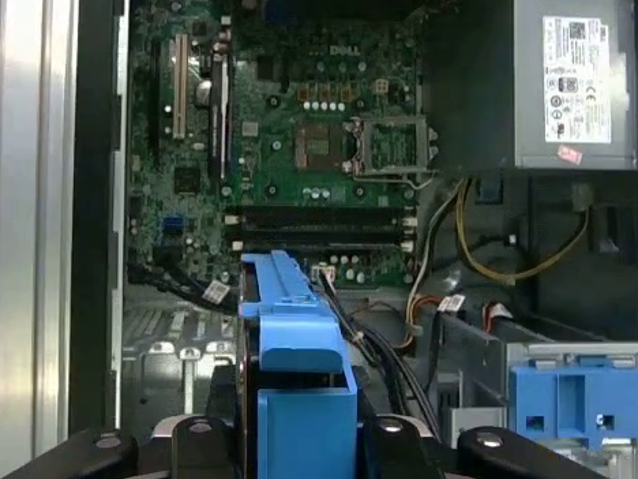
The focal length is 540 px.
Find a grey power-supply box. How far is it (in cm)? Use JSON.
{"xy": [533, 88], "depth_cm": 32.8}
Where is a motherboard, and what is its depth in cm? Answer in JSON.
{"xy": [278, 135], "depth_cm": 46.0}
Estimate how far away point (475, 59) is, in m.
0.380
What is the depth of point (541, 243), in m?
0.464
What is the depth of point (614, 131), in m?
0.329
